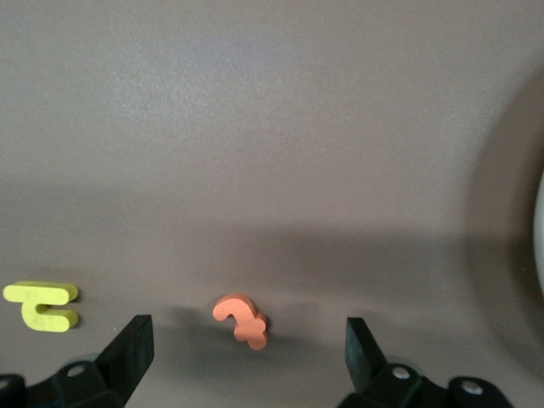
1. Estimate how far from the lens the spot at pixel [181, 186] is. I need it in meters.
0.165 meters.
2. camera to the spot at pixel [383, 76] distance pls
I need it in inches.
6.2 inches.
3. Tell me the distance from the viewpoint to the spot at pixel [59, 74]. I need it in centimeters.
16.3 centimeters.
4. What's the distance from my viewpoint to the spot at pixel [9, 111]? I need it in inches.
6.5 inches.
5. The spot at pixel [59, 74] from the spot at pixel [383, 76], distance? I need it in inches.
6.3 inches.
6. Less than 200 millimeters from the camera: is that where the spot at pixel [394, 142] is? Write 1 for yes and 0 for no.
1
